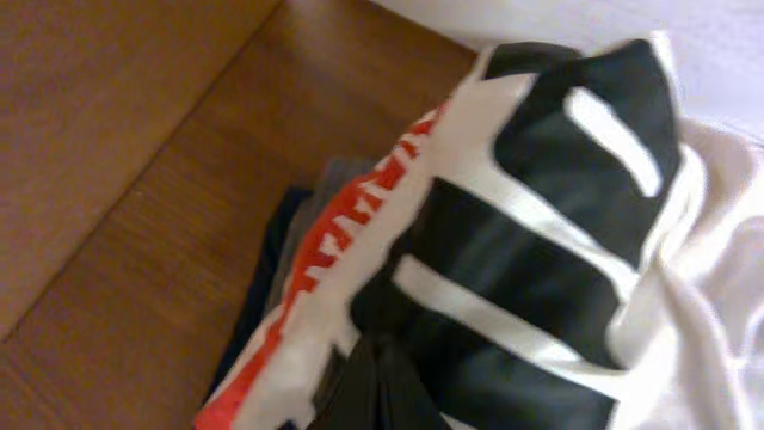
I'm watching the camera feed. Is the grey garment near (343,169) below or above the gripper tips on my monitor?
above
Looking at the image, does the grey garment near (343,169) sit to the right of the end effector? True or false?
false
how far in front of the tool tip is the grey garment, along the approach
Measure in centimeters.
17.1 centimeters
